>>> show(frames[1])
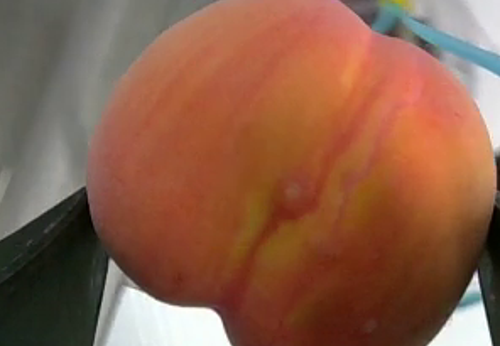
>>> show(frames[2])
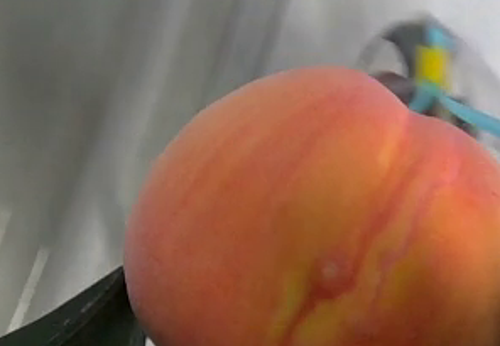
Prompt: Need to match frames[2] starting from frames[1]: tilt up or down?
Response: up

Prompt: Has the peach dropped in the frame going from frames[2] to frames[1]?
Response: no

